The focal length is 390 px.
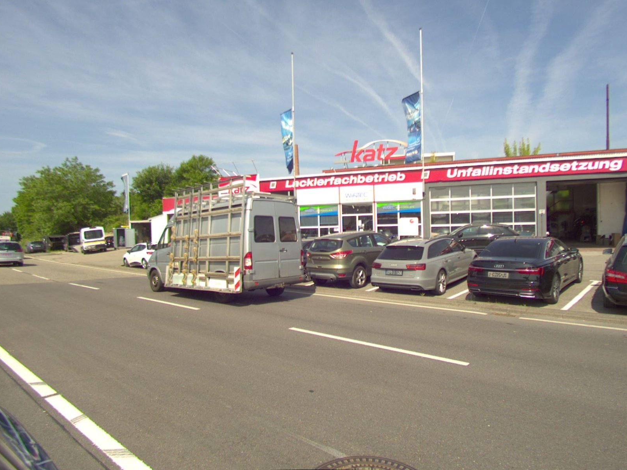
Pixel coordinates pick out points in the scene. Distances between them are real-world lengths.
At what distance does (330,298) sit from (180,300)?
389cm

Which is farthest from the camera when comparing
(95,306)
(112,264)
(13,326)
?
(112,264)

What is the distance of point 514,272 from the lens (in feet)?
28.0

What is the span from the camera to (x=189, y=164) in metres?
49.3

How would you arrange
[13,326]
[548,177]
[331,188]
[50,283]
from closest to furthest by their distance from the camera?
1. [13,326]
2. [50,283]
3. [548,177]
4. [331,188]

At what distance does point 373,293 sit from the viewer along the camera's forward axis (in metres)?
10.6

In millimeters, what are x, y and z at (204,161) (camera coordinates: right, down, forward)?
(-13700, -8977, 49676)

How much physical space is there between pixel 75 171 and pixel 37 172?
179 inches

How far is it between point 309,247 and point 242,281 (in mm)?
1701

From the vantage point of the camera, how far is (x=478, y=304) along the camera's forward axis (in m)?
8.54

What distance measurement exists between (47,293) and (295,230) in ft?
26.9

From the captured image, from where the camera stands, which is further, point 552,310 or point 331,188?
point 331,188

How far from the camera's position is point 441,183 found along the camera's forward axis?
2101 centimetres

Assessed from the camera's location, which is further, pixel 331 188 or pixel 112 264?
pixel 112 264

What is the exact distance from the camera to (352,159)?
1130 inches

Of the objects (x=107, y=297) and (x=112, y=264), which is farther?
(x=112, y=264)

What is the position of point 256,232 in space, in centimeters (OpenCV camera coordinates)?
(-124, -6, 865)

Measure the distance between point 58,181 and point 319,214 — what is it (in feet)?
181

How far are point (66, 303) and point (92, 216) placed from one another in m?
55.1

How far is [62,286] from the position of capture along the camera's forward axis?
47.4ft

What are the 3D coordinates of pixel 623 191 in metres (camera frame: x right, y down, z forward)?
(18.64, -2.53, 23.09)

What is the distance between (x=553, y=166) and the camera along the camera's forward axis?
62.7 ft

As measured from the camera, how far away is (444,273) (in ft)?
34.5
